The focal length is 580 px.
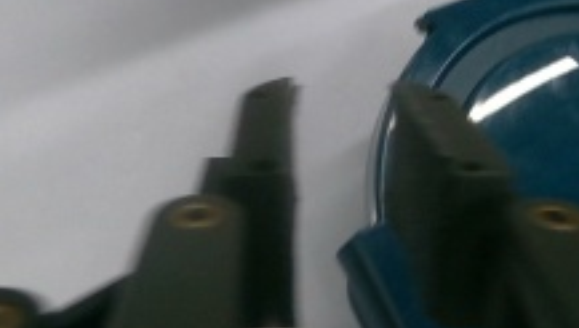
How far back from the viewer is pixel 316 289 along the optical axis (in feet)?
0.664

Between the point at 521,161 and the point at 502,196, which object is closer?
the point at 502,196

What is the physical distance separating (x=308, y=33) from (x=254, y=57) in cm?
2.6

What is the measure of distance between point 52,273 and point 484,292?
15.5cm

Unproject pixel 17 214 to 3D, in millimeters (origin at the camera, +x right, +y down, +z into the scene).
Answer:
(-94, 17, 202)

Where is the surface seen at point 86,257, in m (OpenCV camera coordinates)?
(-0.069, 0.032, 0.199)

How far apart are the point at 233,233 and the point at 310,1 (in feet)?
0.618

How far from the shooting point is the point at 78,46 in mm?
228

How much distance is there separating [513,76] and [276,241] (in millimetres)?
111

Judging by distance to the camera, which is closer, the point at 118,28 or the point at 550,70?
the point at 550,70

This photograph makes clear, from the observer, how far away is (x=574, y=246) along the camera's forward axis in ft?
0.234

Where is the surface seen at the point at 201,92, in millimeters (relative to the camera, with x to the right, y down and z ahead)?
(-34, -28, 226)

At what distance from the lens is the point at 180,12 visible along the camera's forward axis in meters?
0.238

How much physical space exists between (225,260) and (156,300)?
0.010 m

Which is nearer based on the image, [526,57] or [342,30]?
[526,57]

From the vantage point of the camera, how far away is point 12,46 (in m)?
0.225

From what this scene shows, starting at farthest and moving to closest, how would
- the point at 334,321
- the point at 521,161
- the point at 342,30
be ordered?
the point at 342,30 → the point at 334,321 → the point at 521,161

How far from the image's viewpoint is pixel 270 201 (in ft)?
0.286

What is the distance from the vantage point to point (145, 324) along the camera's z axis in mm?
61

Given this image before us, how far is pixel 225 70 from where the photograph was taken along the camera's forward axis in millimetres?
230

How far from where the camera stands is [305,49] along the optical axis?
0.779ft

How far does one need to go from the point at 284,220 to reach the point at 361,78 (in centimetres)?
15.6

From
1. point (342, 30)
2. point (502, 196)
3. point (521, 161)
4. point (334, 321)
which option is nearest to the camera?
point (502, 196)
